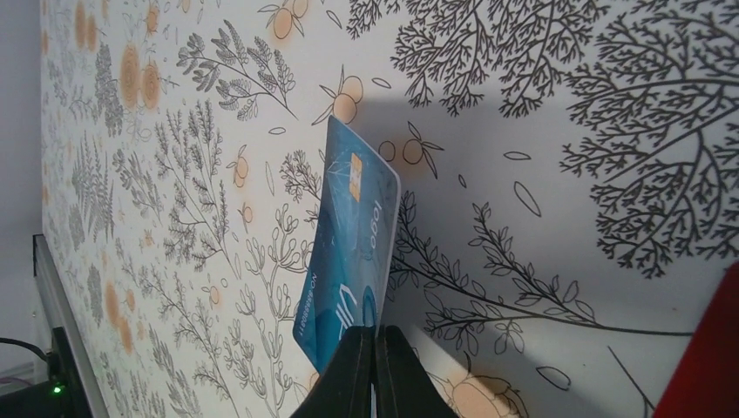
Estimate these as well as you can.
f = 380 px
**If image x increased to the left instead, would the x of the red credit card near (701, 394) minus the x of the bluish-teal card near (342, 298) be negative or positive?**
Negative

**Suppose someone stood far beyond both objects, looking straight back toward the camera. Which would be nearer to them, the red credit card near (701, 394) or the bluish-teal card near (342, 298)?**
The bluish-teal card

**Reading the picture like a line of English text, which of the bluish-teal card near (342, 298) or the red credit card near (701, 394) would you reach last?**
The red credit card

